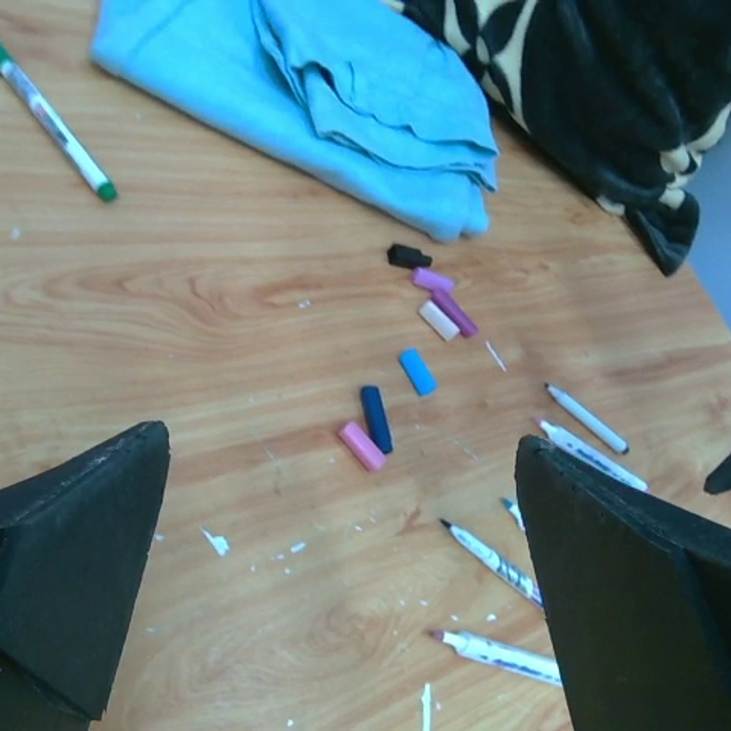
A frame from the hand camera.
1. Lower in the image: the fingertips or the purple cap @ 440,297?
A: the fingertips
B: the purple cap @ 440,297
A
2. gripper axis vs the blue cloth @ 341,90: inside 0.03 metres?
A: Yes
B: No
B
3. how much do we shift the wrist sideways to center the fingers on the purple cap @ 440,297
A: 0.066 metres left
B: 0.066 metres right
B
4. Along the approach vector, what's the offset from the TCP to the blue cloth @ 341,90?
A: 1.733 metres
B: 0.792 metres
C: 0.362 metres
C
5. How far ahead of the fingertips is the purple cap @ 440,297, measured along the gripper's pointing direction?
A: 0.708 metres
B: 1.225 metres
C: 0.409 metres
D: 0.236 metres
D
